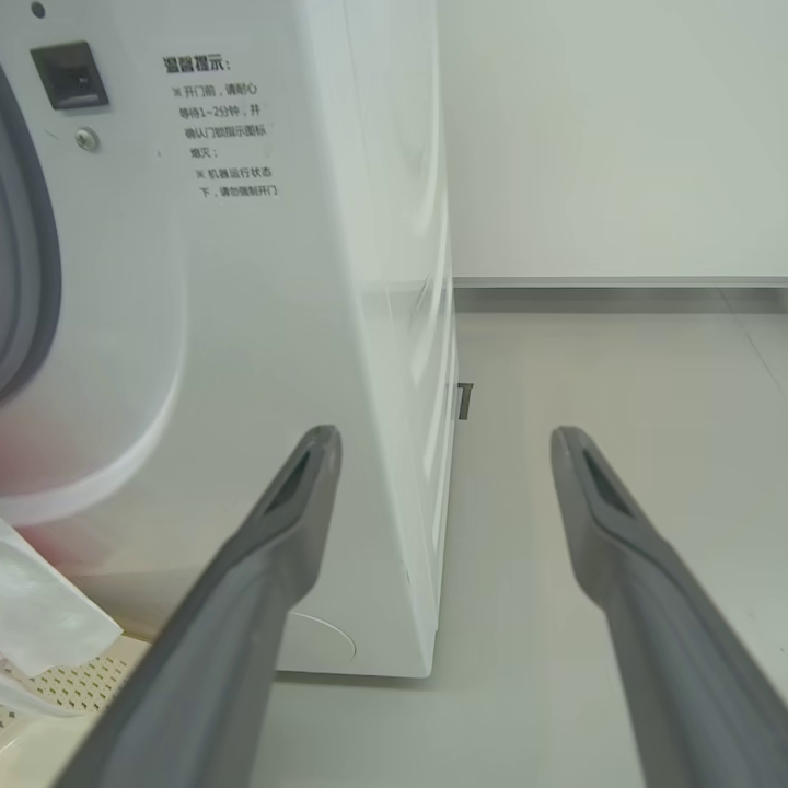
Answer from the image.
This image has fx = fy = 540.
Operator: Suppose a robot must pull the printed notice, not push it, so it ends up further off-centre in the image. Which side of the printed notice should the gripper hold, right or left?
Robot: left
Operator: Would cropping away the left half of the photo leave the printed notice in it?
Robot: no
